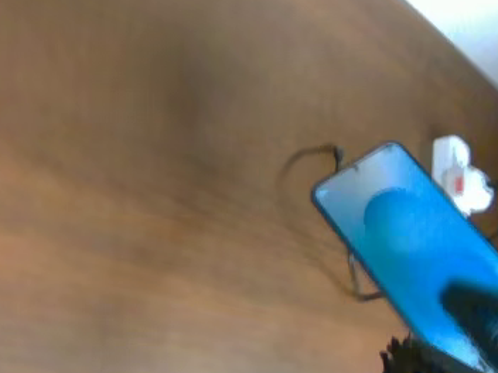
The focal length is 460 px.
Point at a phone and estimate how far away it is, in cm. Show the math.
Position in the image: (419, 246)
Endpoints: (387, 297), (470, 222)
Span in the image = sqrt((470 - 387)**2 + (297 - 222)**2) = 112 px
Actual span ~ 7.6 cm
Distance from the camera = focal length * actual span / span in the image = 460 * 7.6 / 112 = 31.2 cm
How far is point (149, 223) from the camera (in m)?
0.382
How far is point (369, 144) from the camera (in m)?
0.577
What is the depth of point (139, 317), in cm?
36.3
